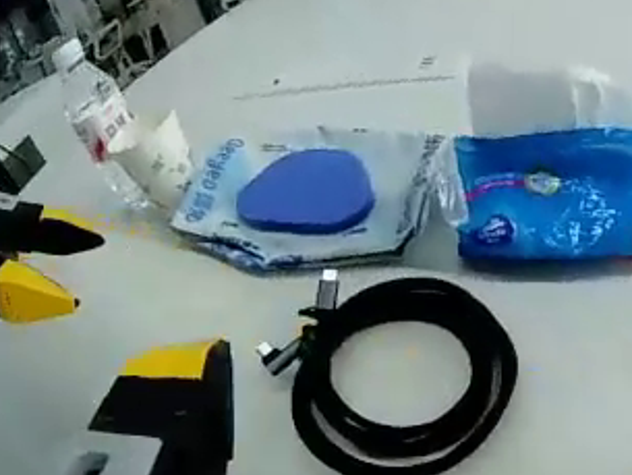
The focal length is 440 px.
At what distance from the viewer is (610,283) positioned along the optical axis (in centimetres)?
19.2

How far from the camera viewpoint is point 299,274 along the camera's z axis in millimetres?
293

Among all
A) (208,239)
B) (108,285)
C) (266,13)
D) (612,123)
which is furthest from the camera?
(266,13)

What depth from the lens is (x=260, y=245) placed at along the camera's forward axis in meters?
0.317

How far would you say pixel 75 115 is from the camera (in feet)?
1.229

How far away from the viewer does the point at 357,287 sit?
265mm

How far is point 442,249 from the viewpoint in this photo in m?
0.258

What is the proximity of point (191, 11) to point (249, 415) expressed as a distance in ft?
14.600

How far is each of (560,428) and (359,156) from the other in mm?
237

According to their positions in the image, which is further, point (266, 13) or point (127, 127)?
point (266, 13)

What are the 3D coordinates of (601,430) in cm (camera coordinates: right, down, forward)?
(11.5, 9.2, 15.0)

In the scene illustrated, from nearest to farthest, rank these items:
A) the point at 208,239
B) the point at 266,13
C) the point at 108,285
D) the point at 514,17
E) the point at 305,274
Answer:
1. the point at 305,274
2. the point at 208,239
3. the point at 108,285
4. the point at 514,17
5. the point at 266,13

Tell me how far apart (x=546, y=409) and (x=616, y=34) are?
1.300ft

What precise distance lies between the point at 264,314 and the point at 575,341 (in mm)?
184

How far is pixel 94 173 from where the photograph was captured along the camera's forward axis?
0.588 metres

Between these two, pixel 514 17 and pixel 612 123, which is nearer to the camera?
pixel 612 123

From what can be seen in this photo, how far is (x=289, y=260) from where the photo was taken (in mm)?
293

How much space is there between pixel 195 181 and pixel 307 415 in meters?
0.230

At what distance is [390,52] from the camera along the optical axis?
488 mm

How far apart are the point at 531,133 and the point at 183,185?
29.1cm

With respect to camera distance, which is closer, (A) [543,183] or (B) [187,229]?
(A) [543,183]

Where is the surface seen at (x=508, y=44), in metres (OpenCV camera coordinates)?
(0.201, -0.204, 0.401)

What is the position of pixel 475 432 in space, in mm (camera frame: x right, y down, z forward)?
(64, 90, 173)
